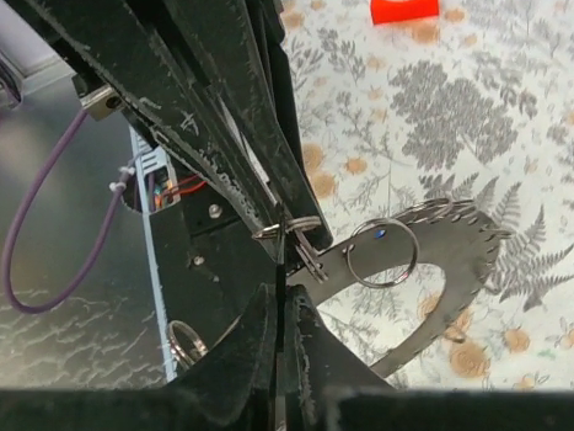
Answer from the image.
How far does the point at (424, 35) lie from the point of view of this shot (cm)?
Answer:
59.9
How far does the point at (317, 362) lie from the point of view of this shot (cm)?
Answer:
8.7
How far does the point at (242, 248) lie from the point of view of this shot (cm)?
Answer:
52.1
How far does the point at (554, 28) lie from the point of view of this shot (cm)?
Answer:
55.0
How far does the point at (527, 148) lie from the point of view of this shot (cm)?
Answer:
49.0
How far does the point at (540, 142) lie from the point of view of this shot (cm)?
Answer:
49.0
